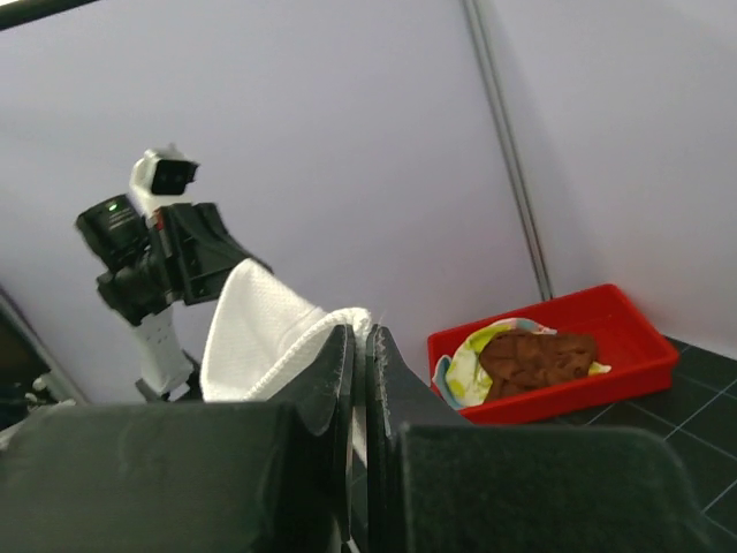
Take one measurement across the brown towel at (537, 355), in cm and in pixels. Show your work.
Actual size ≈ 24.3 cm
Edges: (484, 369), (595, 342)
Size in the image = sqrt((595 - 484)^2 + (369 - 342)^2) = 114 px
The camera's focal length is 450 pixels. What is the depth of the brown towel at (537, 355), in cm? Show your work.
Depth = focal length * actual size / size in the image = 450 * 24.3 / 114 = 95.9 cm
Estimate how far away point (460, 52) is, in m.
0.95
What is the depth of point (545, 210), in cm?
106.1
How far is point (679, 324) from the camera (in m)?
0.88
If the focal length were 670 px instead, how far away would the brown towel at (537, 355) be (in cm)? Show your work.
Depth = focal length * actual size / size in the image = 670 * 24.3 / 114 = 142.8 cm
